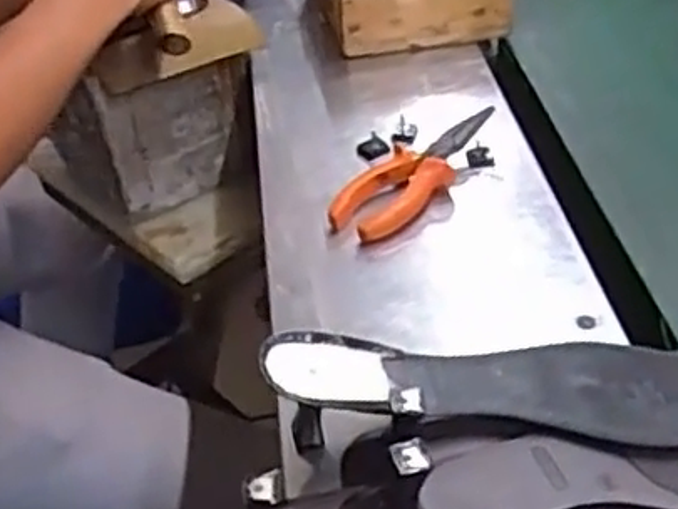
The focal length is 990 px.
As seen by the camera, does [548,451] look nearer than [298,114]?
Yes

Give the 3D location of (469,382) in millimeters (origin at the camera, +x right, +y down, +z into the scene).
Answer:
(67, 65, 503)

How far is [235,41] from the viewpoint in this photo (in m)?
0.832

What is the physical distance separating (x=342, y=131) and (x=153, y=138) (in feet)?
0.629

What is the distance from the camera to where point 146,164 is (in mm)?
862

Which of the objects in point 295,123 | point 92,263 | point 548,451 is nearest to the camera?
point 548,451

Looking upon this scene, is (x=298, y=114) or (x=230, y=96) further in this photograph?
(x=230, y=96)

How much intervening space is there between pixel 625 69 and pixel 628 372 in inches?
14.91

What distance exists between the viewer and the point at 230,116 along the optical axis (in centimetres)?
89.2

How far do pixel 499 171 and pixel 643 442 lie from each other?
0.273 m

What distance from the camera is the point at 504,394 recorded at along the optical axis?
1.627ft

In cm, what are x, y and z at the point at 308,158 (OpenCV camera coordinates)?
(-2.2, -7.2, 73.3)

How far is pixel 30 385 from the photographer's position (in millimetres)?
759

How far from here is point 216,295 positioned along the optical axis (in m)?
1.202

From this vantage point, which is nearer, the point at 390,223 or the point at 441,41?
the point at 390,223

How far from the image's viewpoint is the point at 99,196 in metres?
0.882

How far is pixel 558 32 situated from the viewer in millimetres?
864

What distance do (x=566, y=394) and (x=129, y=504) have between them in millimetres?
400

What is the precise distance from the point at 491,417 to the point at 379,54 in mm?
446

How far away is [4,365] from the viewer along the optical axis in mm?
760

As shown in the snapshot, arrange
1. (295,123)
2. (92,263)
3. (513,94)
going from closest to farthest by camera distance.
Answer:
(295,123) < (513,94) < (92,263)

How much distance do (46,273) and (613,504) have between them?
2.694ft

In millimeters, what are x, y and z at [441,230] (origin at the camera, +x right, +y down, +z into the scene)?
(68, -16, 650)
